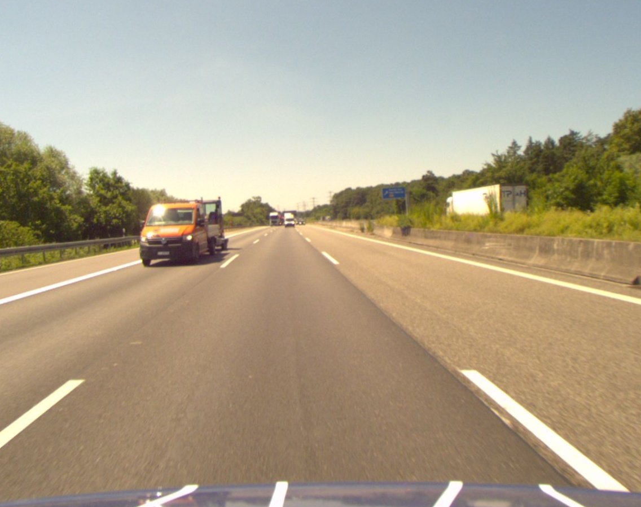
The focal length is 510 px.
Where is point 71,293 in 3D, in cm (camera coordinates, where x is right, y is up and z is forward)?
(-609, -95, 1213)

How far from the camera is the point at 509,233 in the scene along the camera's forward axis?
17183mm

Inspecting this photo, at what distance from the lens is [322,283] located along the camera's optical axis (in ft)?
41.5

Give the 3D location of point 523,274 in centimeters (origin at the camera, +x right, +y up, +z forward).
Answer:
(502, -49, 1336)

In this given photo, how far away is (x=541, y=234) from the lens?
15.2 meters

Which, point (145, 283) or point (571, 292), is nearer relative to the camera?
point (571, 292)

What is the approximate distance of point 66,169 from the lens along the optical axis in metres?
42.1

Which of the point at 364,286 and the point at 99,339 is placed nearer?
the point at 99,339

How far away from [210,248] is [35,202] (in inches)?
791

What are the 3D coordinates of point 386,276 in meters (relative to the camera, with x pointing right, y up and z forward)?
(1.67, -0.57, 13.69)

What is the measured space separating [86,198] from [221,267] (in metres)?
30.3

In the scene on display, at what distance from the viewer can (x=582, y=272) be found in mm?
12420

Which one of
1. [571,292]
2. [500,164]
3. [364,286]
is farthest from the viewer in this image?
[500,164]

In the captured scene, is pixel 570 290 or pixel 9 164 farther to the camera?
pixel 9 164

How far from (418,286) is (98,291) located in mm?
7624

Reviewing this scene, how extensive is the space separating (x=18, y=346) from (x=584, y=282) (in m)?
11.4

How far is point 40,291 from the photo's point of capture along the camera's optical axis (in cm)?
1251

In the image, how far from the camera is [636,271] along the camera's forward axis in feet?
35.4

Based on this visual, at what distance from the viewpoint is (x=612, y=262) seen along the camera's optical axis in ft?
38.1

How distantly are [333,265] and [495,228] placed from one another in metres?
5.90

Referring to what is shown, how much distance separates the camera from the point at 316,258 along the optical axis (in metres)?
20.3

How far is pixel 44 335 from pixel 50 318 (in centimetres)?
148

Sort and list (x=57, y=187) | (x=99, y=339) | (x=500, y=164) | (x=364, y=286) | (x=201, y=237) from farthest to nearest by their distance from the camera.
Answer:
(x=500, y=164) → (x=57, y=187) → (x=201, y=237) → (x=364, y=286) → (x=99, y=339)
